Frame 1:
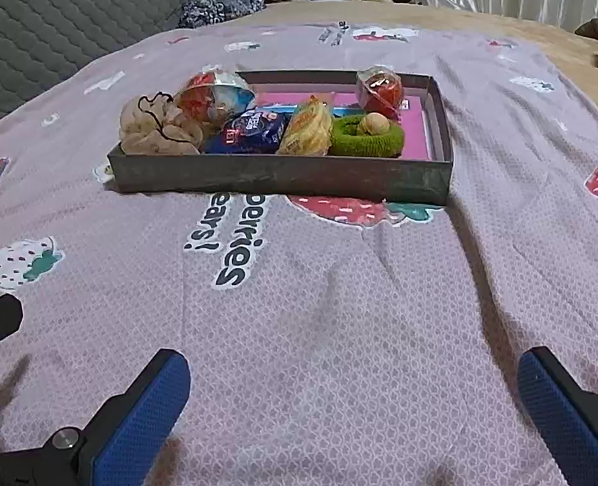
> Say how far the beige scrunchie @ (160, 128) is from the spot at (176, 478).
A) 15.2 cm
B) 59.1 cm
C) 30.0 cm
C
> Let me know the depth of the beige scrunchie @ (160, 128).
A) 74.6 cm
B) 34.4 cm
B
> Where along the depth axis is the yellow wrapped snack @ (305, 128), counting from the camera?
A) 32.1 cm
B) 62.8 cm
A
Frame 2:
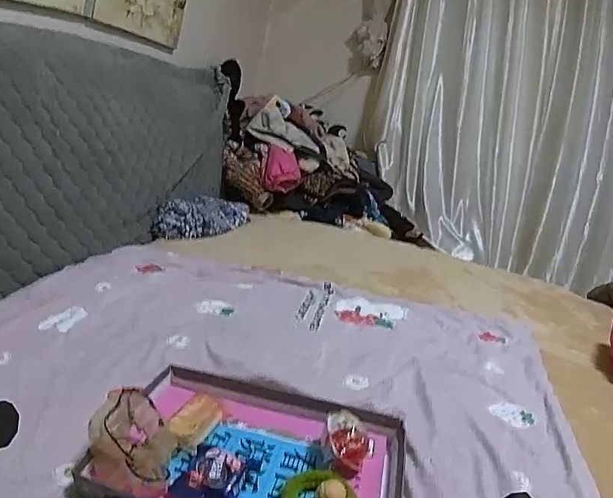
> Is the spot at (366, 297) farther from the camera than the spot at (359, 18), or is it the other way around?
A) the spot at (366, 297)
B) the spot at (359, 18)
B
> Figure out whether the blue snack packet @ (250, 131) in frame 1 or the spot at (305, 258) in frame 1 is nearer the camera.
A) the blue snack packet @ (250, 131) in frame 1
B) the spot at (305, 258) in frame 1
B
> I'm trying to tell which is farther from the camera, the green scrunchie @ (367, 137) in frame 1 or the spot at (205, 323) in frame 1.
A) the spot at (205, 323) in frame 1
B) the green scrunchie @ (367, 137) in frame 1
B
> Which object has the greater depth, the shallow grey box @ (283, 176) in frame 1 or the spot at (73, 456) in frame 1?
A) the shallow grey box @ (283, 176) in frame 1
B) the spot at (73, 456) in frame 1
A
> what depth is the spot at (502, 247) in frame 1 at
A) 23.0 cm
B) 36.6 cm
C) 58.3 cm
A
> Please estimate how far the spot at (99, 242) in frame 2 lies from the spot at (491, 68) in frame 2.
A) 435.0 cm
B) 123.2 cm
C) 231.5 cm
C
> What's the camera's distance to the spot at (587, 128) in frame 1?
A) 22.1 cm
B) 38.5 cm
B
